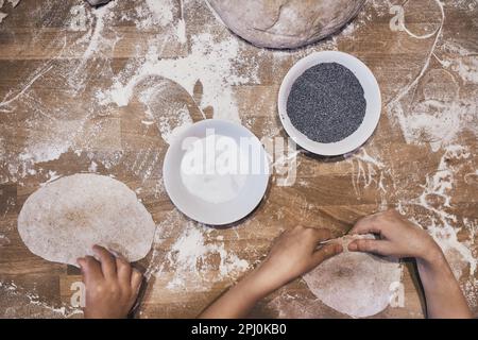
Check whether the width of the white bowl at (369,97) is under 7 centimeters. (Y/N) N
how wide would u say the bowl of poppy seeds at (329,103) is Roughly 13.8 centimeters
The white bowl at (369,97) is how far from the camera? Roughly 96.2 centimeters
